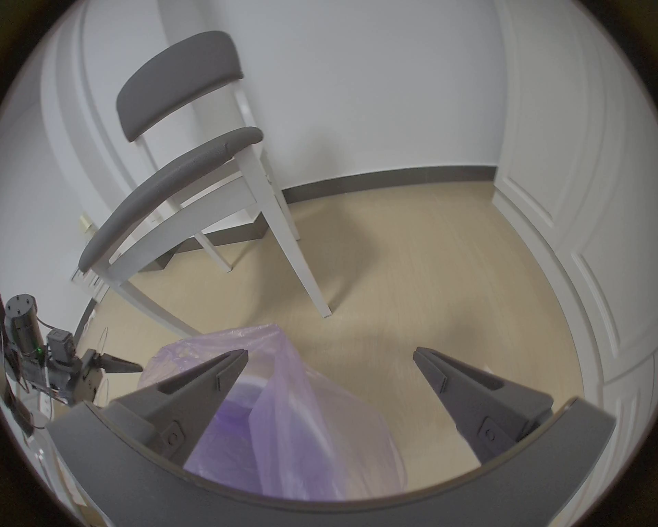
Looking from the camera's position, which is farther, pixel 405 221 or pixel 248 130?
pixel 405 221

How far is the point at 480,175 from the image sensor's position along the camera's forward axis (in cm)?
69.1

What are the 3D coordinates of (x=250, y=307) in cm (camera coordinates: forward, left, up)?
(55.1, 25.9, -14.5)

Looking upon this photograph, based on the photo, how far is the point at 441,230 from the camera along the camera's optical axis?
1.867 ft

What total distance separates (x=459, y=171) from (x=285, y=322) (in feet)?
3.382

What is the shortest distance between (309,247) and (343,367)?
0.439 m

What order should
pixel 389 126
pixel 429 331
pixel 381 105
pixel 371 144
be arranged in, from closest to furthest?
pixel 429 331
pixel 381 105
pixel 389 126
pixel 371 144

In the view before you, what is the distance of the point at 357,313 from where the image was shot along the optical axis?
45.3 centimetres

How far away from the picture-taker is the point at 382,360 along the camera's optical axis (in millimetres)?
361

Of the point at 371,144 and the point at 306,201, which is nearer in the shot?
the point at 371,144

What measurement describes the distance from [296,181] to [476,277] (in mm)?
880

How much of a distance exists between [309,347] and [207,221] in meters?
0.361

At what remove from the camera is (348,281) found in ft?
1.728

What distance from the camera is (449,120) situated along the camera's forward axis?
1.791 feet

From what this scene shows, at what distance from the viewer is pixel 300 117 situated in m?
0.629

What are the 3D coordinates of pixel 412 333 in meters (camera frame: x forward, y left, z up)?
(0.381, -0.197, -0.165)

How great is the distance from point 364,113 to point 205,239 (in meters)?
0.811

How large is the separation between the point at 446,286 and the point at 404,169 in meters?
0.617

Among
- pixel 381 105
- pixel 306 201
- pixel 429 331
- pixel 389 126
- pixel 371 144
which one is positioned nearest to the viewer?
pixel 429 331

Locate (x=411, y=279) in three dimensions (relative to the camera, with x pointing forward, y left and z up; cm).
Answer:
(47.8, -23.7, -4.4)

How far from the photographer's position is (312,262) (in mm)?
618

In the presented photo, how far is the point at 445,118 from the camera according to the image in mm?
541

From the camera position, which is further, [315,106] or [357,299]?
[315,106]
